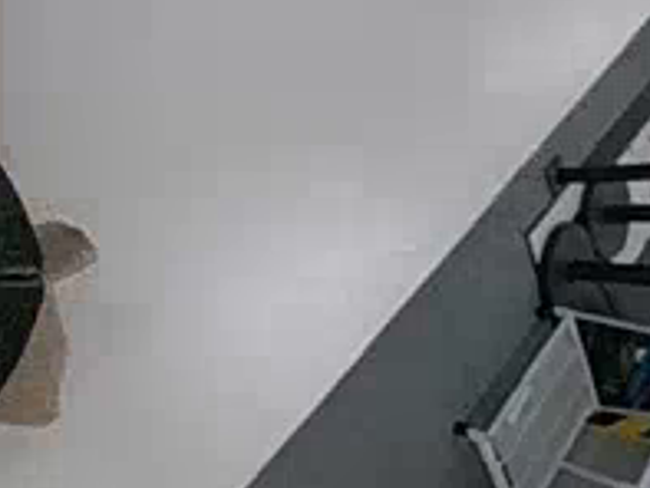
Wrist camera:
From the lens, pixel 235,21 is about 0.41 m away.
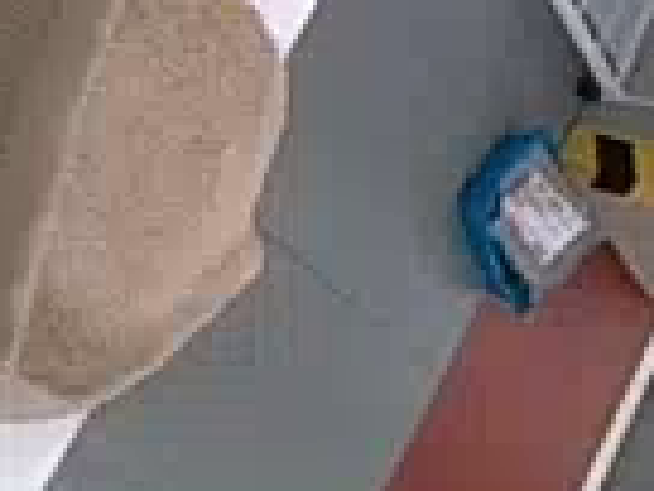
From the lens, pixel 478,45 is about 1.81 m away.
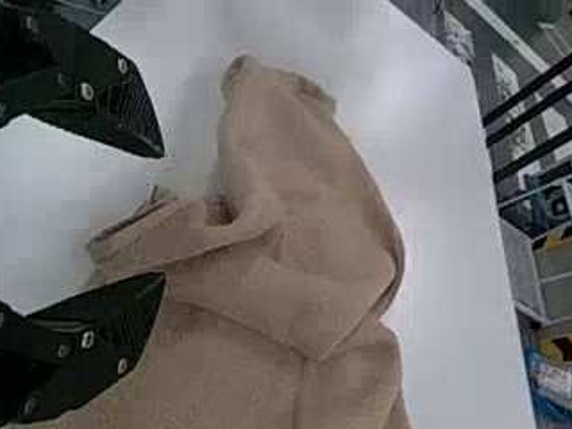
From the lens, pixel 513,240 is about 2.17 m away.
